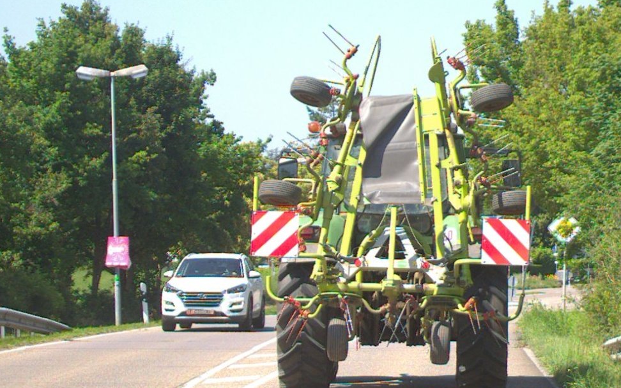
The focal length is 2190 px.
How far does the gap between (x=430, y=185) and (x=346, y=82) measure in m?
1.66

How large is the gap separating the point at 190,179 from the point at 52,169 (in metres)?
14.6

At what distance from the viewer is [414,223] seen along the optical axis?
20.7 m

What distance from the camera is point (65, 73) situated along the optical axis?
235 feet

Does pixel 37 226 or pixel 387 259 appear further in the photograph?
pixel 37 226

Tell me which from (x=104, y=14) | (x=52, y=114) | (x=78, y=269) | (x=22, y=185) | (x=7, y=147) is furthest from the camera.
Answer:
(x=104, y=14)

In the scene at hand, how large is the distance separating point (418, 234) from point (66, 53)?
53.2 m

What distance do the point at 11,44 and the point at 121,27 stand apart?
14776mm

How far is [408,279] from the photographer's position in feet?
71.2

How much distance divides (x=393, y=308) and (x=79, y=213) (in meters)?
49.8

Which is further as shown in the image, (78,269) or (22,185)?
(78,269)

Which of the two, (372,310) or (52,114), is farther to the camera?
(52,114)

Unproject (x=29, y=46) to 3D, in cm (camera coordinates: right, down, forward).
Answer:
(-921, -478, 7235)

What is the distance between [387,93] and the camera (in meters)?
21.0

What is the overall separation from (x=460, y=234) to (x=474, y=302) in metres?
0.69

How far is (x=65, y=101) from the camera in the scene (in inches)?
2821

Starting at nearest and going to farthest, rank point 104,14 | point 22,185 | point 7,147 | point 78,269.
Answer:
point 7,147 → point 22,185 → point 78,269 → point 104,14

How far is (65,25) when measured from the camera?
72563mm

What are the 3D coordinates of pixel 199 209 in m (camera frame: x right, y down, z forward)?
(-3.99, 0.58, 79.09)

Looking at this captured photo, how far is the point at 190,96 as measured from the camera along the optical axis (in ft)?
255

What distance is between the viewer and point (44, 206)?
239ft

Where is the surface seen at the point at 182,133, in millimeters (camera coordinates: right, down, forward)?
(-4461, -2084, 76855)

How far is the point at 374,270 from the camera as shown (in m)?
19.7
